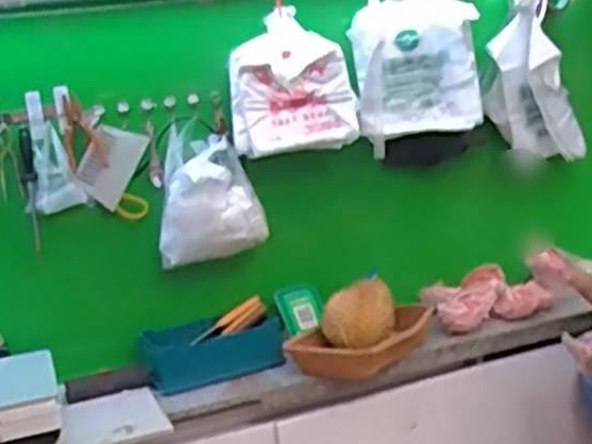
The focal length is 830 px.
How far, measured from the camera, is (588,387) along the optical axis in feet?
5.622

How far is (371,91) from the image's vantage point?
1.538 meters

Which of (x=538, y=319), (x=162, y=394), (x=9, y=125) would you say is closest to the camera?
(x=9, y=125)

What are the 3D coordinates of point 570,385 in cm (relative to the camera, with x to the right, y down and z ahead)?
(57.2, 34.0, 173.0)

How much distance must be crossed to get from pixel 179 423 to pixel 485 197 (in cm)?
78.3

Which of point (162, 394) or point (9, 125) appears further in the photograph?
point (162, 394)

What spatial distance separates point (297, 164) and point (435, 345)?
1.510 ft

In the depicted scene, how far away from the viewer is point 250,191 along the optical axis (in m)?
1.542

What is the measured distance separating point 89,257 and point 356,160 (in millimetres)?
535

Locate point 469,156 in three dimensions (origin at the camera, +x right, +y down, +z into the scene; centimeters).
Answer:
(35.6, -13.4, 170.0)

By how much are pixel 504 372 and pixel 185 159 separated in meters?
0.797

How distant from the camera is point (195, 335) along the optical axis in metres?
1.623

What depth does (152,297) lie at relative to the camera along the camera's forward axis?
5.401 feet

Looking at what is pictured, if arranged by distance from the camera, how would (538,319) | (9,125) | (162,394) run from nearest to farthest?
(9,125)
(162,394)
(538,319)

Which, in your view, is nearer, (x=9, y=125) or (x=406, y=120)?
(x=9, y=125)

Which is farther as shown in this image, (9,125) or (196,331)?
(196,331)

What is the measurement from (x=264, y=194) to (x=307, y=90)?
23.7cm

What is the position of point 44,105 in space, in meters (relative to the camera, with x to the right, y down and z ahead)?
(-0.378, -0.175, 1.260)

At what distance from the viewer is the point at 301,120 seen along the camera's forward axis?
1.514 meters

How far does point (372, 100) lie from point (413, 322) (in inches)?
17.64

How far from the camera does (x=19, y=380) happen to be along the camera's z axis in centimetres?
138.2

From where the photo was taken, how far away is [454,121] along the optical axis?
162.8cm

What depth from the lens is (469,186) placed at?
1.748m
